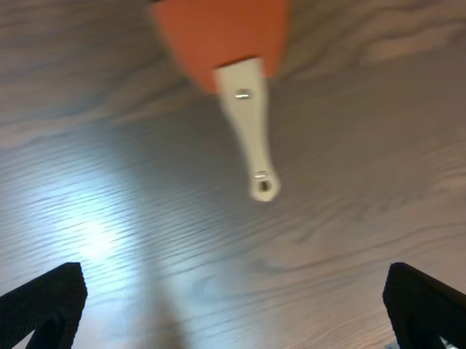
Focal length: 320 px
**Before grasping the orange scraper at (222, 34), what lateral and vertical alignment move is needed? A rough figure will do.**
0.01 meters to the left; 0.07 meters up

**How much farther forward along the gripper's axis is the orange scraper at (222, 34) than the fingertips? A rough figure will do.**
roughly 0.18 meters

